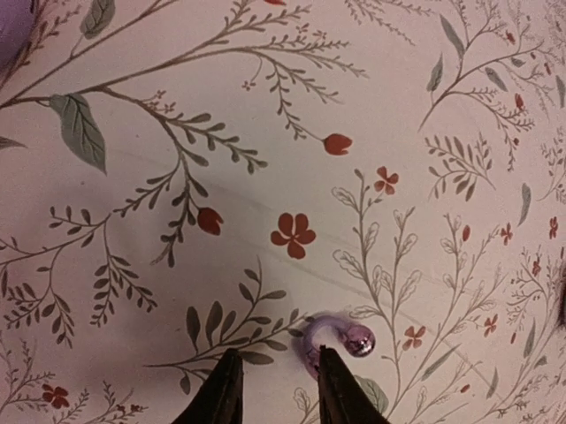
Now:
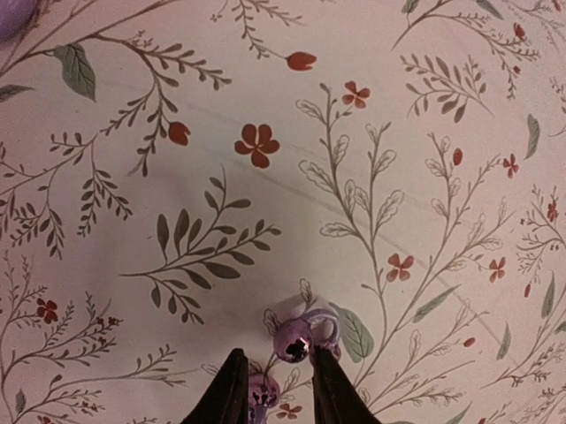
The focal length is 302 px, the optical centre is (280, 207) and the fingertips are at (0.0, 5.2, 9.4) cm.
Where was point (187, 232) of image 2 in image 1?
[219, 324]
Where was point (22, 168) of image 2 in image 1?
[15, 242]
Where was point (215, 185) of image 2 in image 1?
[250, 277]
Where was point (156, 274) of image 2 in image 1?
[185, 364]
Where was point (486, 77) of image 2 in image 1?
[492, 152]
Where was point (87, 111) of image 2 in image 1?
[97, 184]
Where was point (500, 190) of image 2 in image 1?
[497, 257]
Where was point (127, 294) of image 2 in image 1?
[153, 383]
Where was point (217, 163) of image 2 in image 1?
[253, 255]
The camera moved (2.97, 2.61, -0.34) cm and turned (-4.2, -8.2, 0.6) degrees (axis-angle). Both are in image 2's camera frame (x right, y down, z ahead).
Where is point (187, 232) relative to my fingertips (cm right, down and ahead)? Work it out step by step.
Same point in image 1: (219, 324)
Lens distortion: small
Corrected for the turn = (219, 324) rotated by (4.2, 8.2, -0.6) degrees = (265, 298)
Parallax in x = 265 − 187 = 78 px
Pixels from centre = 265 − 280 = -15 px
Depth = (focal length × move right − pixels from centre × move ahead) / parallax = (302 × 2.97 − (-15) × (-0.34)) / 78 = (896.94 − 5.1) / 78 = 891.84 / 78 = 11.4 cm
Right of the camera ≈ -3.7 cm
Down from the camera ≈ 1.0 cm
Offset = (right, down, depth) − fingertips = (-3.7, 1.0, 11.4) − (0.0, 5.2, 9.4) = (-3.7, -4.2, 2.0) cm
Would the fingertips close on that exact spot? no
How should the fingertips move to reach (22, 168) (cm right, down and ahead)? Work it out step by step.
Same point in image 1: (15, 242)
Lens distortion: too large to triangulate
Estimated depth ≈ 10.5 cm
Right of the camera ≈ -12.1 cm
Down from the camera ≈ -1.9 cm
Offset = (right, down, depth) − fingertips = (-12.1, -1.9, 10.5) − (0.0, 5.2, 9.4) = (-12.1, -7.1, 1.1) cm
Would the fingertips close on that exact spot? no
